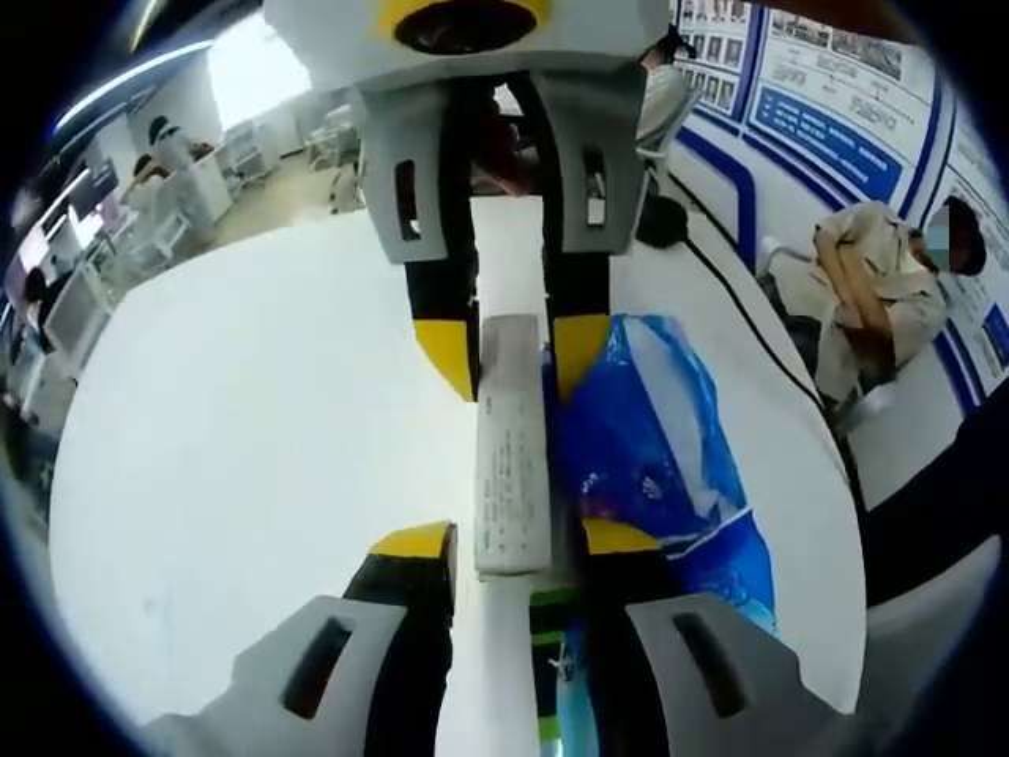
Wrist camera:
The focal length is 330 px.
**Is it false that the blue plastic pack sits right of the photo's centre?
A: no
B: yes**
A: no

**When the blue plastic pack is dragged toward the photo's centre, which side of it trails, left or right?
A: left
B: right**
B: right

